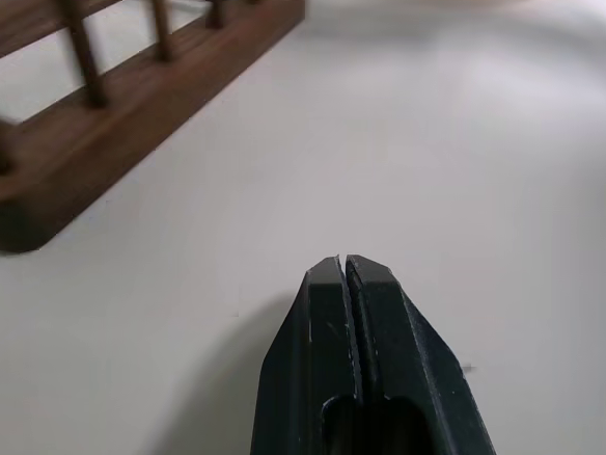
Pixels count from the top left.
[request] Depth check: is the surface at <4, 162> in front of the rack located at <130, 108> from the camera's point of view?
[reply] yes
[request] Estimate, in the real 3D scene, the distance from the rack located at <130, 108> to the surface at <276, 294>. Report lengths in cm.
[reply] 7.9 centimetres
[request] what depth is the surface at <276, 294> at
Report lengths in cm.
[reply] 10.9 centimetres
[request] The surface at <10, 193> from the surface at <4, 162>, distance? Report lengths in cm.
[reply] 0.8 centimetres
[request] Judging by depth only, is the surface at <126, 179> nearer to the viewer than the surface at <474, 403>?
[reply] no
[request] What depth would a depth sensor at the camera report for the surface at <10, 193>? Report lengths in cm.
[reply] 10.3 centimetres
